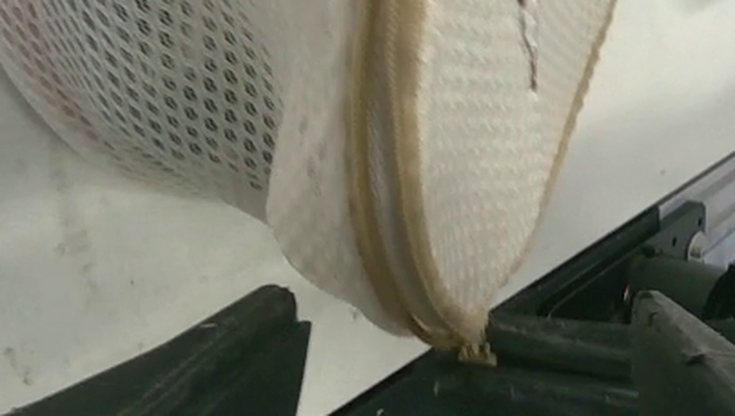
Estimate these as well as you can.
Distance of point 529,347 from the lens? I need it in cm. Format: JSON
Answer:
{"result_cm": 18.3}
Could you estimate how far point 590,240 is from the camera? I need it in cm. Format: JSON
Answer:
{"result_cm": 45.6}
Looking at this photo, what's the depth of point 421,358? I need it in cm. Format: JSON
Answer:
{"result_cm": 37.0}
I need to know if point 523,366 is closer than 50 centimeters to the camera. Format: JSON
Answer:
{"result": true}
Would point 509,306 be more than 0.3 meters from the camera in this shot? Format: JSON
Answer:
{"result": true}
